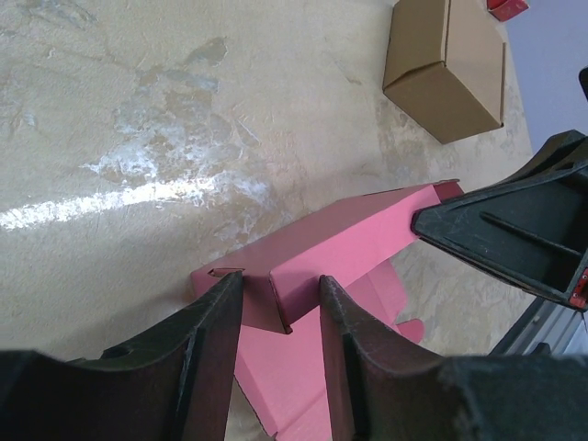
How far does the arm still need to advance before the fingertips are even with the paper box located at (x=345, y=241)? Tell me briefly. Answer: 2.2cm in the pointing direction.
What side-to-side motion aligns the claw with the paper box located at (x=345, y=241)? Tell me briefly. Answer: Best guess: 2.9cm right.
